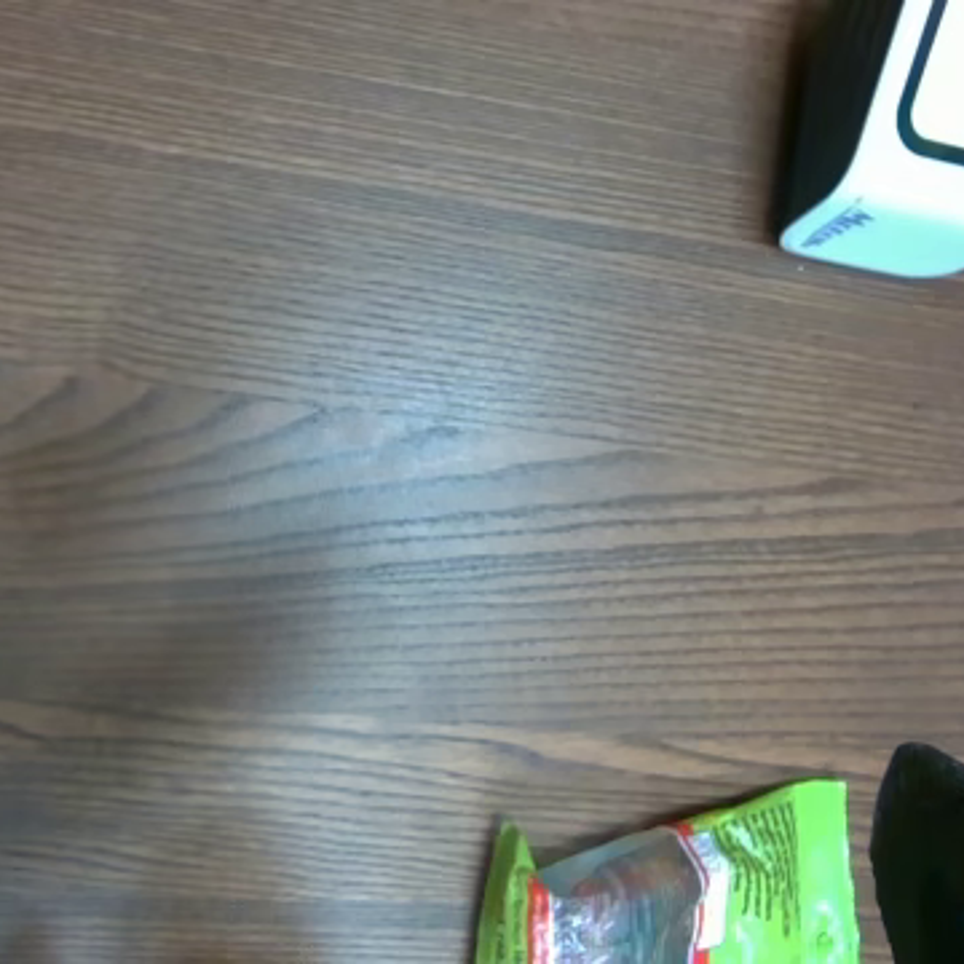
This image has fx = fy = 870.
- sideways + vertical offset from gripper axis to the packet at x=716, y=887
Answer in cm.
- 12.7 cm to the right, 22.8 cm down
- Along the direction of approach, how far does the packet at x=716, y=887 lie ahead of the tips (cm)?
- 17.2 cm
